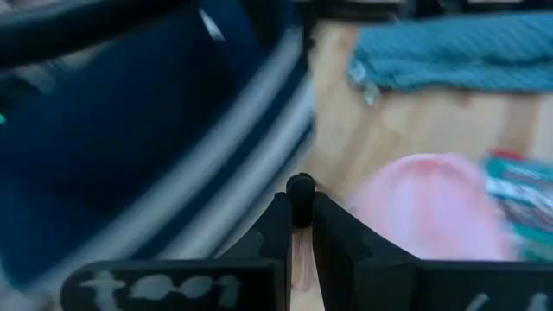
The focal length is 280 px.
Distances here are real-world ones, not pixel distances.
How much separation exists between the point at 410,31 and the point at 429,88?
127 millimetres

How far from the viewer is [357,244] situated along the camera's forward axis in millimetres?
67

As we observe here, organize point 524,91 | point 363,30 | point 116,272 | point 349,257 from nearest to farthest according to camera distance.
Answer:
point 116,272 → point 349,257 → point 524,91 → point 363,30

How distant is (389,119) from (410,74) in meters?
0.09

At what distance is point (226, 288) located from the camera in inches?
1.39

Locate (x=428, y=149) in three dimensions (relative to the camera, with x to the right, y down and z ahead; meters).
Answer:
(0.242, -0.015, 0.450)

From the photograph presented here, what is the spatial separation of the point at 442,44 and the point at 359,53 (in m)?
0.15

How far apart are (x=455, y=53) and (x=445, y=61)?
0.066 feet

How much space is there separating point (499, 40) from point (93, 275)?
0.63 metres

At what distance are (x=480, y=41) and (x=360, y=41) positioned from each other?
210 mm

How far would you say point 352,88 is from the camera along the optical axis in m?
0.57

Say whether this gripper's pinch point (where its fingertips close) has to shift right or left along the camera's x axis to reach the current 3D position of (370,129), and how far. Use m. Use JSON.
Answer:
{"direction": "right", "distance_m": 0.155}

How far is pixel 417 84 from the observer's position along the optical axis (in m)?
0.51

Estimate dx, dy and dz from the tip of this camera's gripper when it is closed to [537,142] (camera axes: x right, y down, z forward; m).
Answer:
(0.370, -0.043, 0.297)

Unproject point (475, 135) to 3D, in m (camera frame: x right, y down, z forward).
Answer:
(0.313, -0.037, 0.439)

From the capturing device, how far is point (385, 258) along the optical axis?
0.194 feet

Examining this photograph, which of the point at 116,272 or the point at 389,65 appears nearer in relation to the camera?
the point at 116,272

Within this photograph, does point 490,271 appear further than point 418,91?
No

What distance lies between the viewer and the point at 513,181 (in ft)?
1.12

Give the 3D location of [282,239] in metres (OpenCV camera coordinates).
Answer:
(0.001, 0.020, 0.069)

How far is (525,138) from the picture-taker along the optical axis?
414 mm

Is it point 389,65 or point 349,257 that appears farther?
point 389,65

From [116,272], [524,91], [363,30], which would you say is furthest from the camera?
[363,30]

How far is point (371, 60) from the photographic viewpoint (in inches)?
21.34

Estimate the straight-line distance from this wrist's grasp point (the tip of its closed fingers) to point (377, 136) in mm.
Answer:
418

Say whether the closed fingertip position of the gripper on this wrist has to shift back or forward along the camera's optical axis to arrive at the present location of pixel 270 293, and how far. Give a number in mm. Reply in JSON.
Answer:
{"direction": "back", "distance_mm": 72}

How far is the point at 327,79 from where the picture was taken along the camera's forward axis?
60.4cm
